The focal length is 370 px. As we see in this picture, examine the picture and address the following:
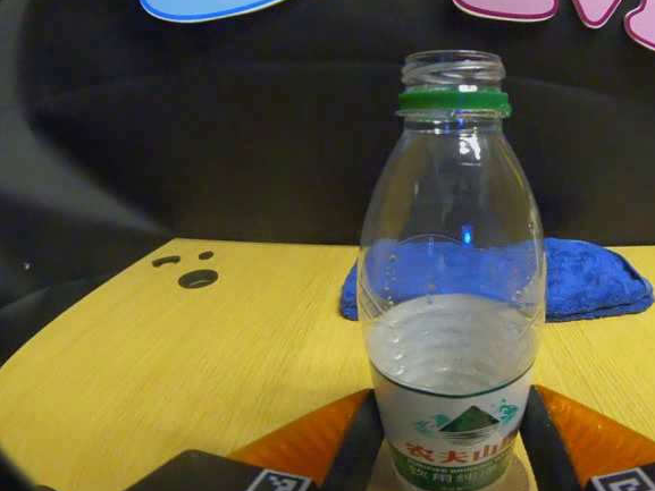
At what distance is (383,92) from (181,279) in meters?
0.34

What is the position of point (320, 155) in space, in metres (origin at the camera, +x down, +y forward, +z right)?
(-0.113, 0.403, -0.011)

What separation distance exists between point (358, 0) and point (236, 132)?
211 millimetres

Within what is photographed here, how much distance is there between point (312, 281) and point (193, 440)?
0.798 ft

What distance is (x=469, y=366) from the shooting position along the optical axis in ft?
0.29

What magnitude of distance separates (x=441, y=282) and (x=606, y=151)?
400 millimetres

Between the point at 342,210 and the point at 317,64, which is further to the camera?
the point at 342,210

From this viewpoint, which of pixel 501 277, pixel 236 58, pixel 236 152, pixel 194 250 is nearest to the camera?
pixel 501 277

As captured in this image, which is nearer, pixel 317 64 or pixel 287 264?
pixel 317 64

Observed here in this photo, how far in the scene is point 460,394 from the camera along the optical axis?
8.9cm

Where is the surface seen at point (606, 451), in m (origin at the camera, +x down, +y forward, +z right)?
(0.071, 0.065, 0.071)

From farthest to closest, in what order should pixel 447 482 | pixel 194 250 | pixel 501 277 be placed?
pixel 194 250 → pixel 447 482 → pixel 501 277

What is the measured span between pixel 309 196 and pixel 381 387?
13.97 inches

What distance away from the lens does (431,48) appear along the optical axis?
0.30 metres

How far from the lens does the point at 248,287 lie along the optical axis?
40.9cm

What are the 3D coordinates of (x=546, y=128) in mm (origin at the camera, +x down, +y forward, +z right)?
(-148, 324, 231)

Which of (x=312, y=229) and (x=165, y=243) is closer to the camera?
(x=312, y=229)

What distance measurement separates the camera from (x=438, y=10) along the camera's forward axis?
0.28m

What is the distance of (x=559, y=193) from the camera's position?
36.7 cm

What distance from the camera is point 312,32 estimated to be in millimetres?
315

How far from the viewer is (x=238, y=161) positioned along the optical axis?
1.402 ft

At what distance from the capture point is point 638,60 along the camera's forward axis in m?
0.24

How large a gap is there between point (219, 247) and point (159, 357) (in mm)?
250
